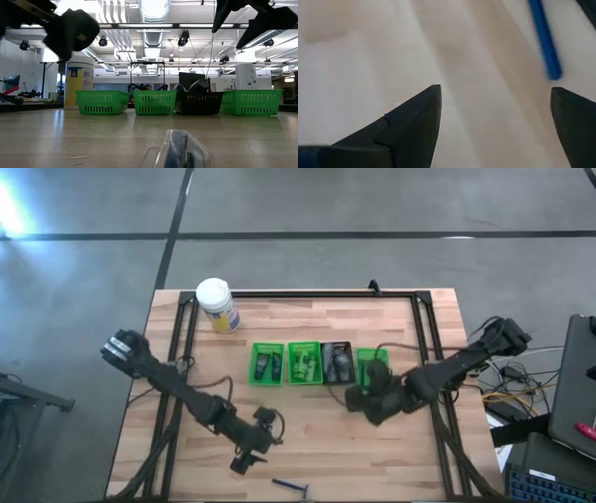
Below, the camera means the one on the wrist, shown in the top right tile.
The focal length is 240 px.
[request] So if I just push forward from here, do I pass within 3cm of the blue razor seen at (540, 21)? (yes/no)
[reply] No.
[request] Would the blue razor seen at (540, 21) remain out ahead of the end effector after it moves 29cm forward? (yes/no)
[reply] No.
